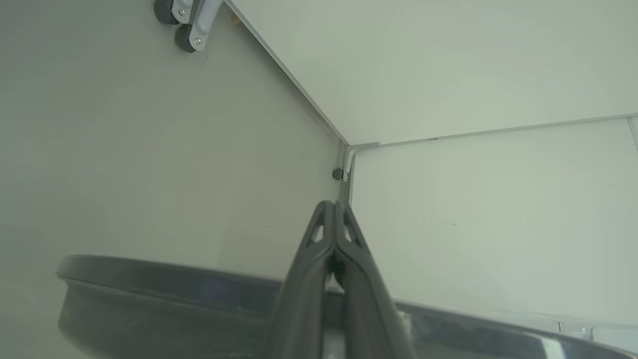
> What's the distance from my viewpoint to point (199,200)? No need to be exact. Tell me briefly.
Point (199,200) is at a depth of 67 cm.
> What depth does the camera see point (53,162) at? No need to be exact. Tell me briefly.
The depth of point (53,162) is 44 cm.
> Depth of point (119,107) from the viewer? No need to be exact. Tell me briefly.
From where the picture was taken, point (119,107) is about 54 cm away.
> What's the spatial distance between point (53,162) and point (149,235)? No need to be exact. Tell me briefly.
Point (149,235) lies at a distance from point (53,162) of about 21 cm.
